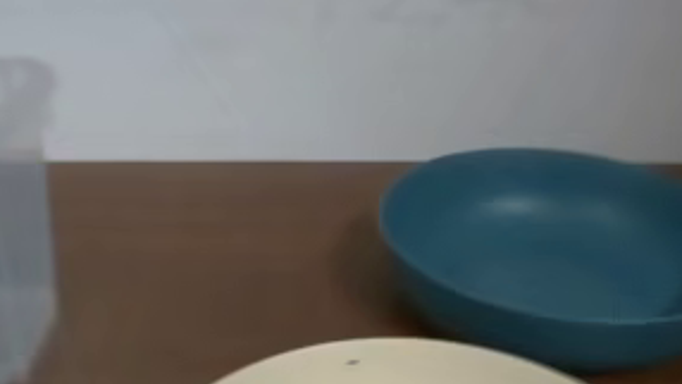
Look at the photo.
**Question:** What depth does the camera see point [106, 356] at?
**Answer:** Roughly 15.4 in.

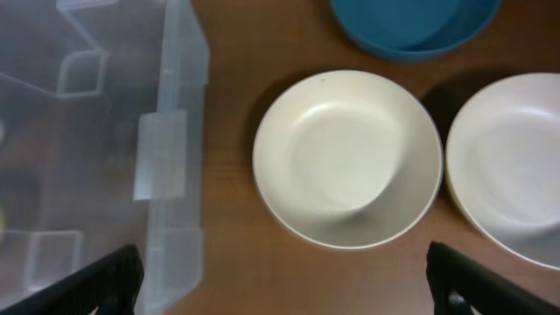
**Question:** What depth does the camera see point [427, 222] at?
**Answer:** Roughly 13.0 in.

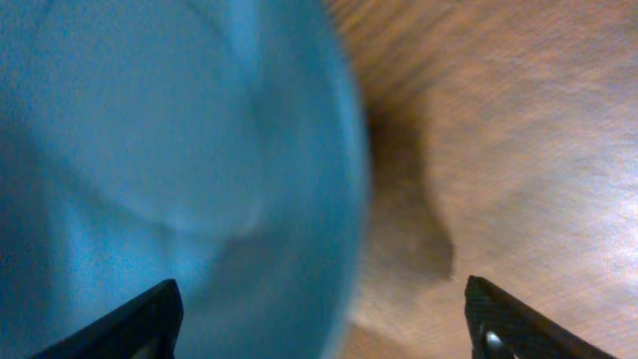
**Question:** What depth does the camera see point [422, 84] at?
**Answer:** Roughly 3.7 in.

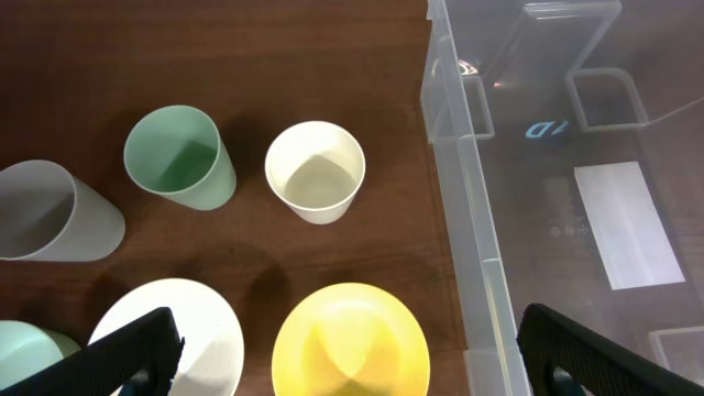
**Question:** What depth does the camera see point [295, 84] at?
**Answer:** Roughly 15.8 in.

